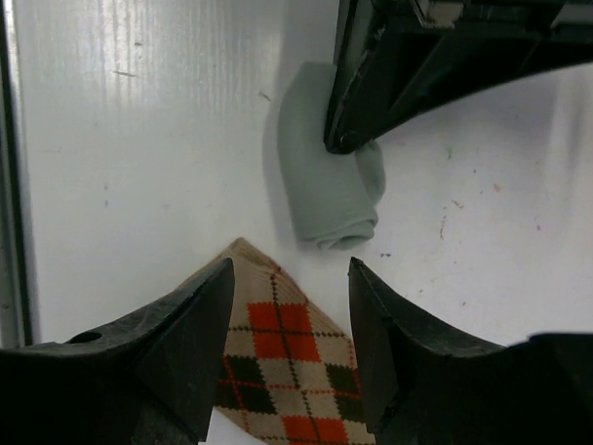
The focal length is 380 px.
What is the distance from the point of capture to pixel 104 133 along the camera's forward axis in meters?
0.181

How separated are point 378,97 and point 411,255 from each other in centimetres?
10.3

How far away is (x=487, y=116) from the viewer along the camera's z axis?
0.216m

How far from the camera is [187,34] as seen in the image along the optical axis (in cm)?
18.1

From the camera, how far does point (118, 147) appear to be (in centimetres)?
18.3

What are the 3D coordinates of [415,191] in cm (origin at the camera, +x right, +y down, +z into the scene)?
(6.7, -1.7, 21.6)

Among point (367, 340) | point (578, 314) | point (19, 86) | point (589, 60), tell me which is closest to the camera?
point (367, 340)

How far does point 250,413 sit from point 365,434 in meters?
0.069

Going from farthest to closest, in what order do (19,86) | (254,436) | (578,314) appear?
(578,314) > (254,436) > (19,86)

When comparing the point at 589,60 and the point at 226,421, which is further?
the point at 226,421

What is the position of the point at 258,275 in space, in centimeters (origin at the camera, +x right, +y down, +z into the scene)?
(-1.8, 2.6, 18.6)

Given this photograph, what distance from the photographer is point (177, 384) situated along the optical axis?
8.7 cm

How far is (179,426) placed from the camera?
8.9cm

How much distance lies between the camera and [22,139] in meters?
0.175

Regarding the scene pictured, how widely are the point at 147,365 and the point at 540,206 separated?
24.5 cm

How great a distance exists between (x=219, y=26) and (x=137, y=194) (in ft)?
0.296

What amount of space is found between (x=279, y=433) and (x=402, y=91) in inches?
7.40

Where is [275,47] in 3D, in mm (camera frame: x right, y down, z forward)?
(-10, -87, 189)

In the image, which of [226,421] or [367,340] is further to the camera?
[226,421]

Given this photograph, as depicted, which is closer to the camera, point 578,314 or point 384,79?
point 384,79

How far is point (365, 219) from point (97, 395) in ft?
0.453

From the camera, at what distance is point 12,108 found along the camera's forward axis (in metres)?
0.172

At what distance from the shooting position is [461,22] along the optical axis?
113mm
